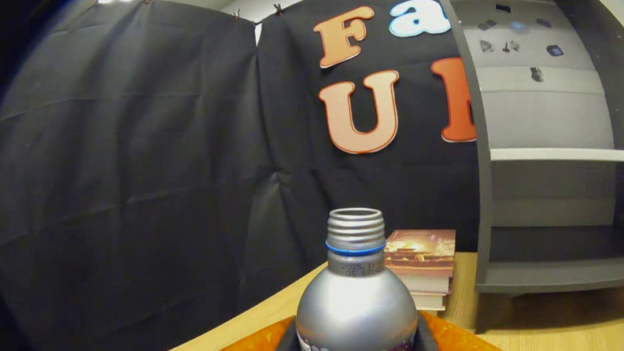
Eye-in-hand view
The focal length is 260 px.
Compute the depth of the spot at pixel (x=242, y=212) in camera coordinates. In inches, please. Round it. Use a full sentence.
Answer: The camera sees the spot at pixel (x=242, y=212) at a depth of 35 in.
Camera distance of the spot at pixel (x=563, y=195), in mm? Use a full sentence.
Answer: The spot at pixel (x=563, y=195) is at a depth of 339 mm.
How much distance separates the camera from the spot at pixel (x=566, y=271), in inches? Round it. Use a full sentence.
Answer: Seen from the camera, the spot at pixel (x=566, y=271) lies at a depth of 8 in.
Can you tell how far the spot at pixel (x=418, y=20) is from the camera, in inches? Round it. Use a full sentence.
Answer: The estimated depth of the spot at pixel (x=418, y=20) from the camera is 26 in.
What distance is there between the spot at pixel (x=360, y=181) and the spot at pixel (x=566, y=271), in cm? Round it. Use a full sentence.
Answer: Going straight from the spot at pixel (x=360, y=181) to the spot at pixel (x=566, y=271) covers 69 cm.
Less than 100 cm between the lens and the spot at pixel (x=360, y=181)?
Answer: yep
